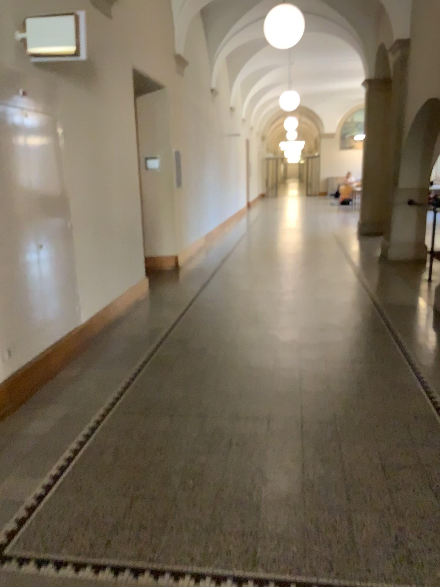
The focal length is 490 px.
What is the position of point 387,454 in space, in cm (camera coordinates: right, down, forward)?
(89, 88, 262)

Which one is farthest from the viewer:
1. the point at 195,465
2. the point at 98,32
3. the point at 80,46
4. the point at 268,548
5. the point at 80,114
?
the point at 98,32

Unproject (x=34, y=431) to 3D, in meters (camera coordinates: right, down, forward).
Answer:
(-1.10, 0.86, 2.94)

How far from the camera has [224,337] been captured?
4.50 m

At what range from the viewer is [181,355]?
13.4ft

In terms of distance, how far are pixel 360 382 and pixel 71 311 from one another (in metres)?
2.40

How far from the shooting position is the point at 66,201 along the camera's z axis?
13.3ft

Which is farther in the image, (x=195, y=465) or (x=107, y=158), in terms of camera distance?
(x=107, y=158)

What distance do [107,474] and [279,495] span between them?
0.87 meters

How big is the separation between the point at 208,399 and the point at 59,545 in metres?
1.45

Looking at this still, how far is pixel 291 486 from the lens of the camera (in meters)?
2.36

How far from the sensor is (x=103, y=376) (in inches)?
146

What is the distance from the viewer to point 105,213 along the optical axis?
4.92 meters

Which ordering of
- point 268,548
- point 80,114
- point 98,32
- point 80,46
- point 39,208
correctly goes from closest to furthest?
point 268,548 < point 80,46 < point 39,208 < point 80,114 < point 98,32

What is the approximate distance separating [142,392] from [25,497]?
1183 millimetres

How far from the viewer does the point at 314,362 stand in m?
3.87

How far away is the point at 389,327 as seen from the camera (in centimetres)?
459

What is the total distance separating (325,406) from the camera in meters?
3.16

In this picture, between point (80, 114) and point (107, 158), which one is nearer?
point (80, 114)

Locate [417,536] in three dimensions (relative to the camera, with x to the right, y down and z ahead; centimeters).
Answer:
(82, 103, 204)

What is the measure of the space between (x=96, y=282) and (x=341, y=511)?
10.6 feet

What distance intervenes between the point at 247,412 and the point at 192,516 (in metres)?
1.00

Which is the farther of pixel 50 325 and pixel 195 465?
pixel 50 325
